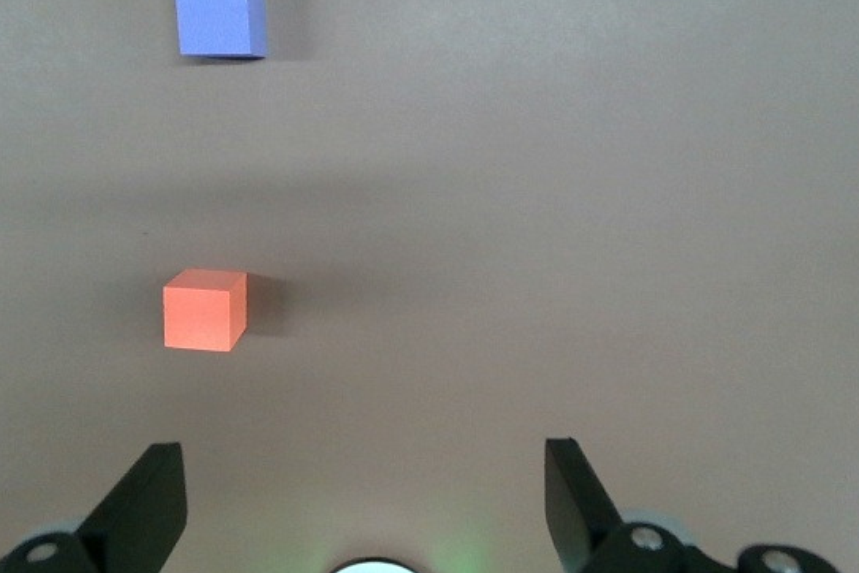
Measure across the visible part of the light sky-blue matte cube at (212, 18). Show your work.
Real span ≈ 7.3 cm
Endpoints: (177, 18), (264, 18)
Apparent span = 264 − 177 = 87 px
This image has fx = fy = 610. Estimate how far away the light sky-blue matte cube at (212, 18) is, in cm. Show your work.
Distance from the camera = focal length × real span ÷ apparent span = 610 × 7.3 ÷ 87 = 51.2 cm
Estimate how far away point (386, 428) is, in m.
0.66
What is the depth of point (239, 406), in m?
0.66
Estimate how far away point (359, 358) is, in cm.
64.3
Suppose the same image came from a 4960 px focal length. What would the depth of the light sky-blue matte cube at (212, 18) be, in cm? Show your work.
Distance from the camera = focal length × real span ÷ apparent span = 4960 × 7.3 ÷ 87 = 416.2 cm
